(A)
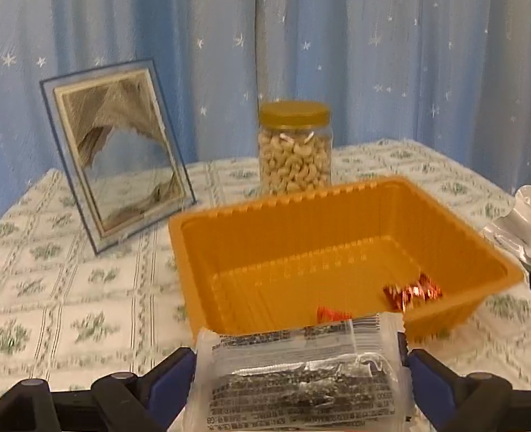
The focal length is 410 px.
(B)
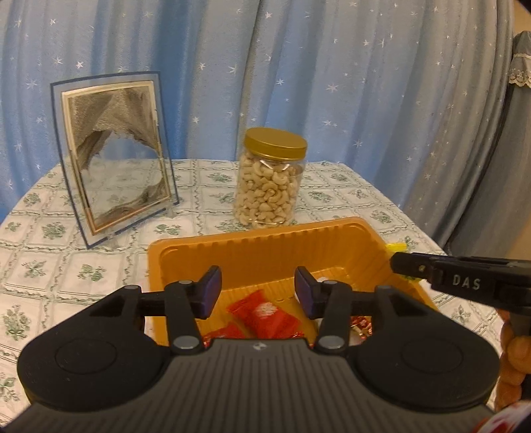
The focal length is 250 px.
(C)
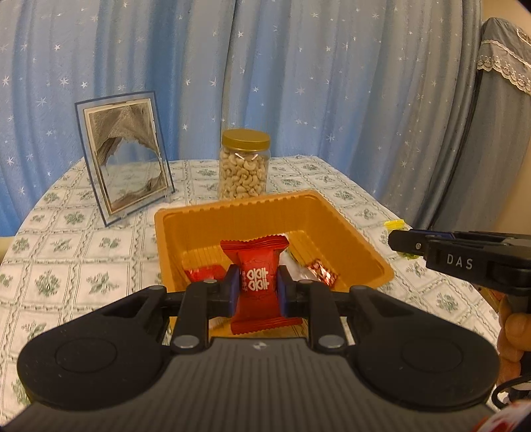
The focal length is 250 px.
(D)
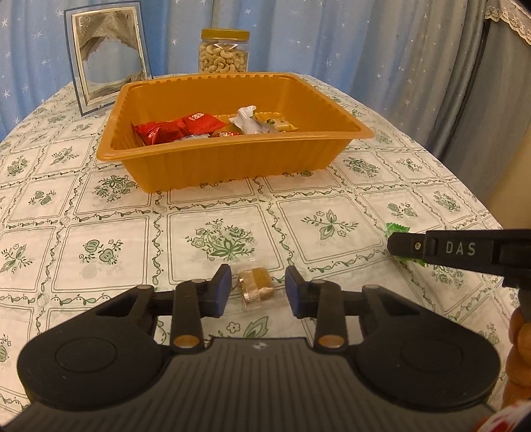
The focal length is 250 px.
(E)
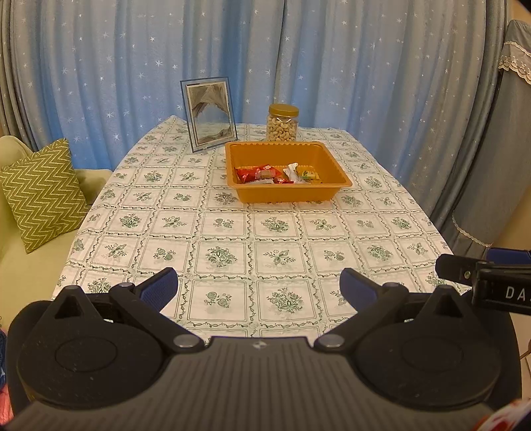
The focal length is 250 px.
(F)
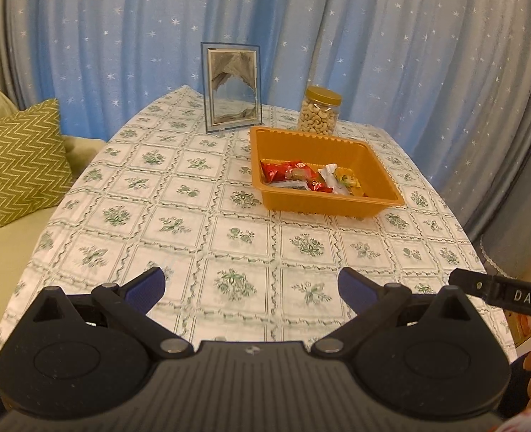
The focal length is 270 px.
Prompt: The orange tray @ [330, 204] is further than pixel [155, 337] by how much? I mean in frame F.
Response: 14.5 in.

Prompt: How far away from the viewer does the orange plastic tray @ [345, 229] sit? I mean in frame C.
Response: 14.0 in.

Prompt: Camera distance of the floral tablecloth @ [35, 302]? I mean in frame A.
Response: 15.7 in.

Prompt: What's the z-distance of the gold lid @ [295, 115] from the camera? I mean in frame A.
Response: 19.7 in.

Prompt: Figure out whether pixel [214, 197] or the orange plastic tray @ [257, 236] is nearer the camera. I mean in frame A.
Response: The orange plastic tray @ [257, 236].

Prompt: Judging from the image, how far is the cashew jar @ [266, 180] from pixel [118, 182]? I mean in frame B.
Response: 8.2 in.

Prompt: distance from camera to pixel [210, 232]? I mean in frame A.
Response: 16.6 in.

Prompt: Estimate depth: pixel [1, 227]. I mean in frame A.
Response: 22.6 in.

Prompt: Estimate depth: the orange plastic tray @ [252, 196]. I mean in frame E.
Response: 20.6 in.

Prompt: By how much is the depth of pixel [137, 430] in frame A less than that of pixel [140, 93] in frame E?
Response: 32.4 in.

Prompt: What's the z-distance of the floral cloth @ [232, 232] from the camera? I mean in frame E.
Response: 18.4 in.

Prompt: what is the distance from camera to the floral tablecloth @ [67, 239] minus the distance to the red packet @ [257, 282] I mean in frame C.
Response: 7.9 in.

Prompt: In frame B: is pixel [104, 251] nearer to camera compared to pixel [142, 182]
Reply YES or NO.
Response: YES.

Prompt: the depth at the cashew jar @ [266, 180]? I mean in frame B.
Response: 13.4 in.

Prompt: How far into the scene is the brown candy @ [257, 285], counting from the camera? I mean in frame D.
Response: 6.1 in.

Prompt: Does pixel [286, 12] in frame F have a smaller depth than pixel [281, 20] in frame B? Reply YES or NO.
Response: NO.

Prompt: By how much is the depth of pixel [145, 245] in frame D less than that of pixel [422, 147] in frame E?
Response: 39.4 in.

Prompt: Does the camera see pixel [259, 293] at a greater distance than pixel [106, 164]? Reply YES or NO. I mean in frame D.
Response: NO.

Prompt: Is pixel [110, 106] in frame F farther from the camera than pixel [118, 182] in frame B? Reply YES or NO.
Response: YES.

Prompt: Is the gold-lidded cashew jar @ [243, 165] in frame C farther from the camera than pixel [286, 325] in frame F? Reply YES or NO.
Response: YES.

